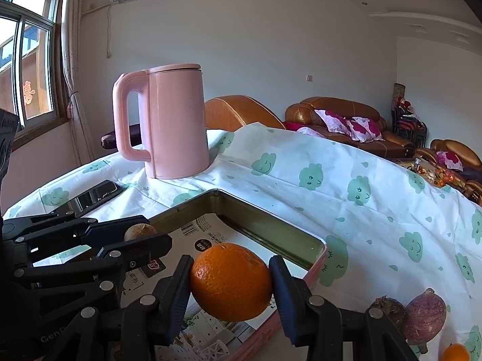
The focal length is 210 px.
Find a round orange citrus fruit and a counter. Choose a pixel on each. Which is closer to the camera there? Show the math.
Round orange citrus fruit: pixel (231, 282), depth: about 9.2 cm
Counter: pixel (380, 211), depth: about 27.7 cm
Compare the depths: 9.2 < 27.7
Answer: round orange citrus fruit
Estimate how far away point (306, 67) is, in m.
2.222
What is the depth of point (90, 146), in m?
1.669
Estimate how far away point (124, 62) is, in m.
1.577
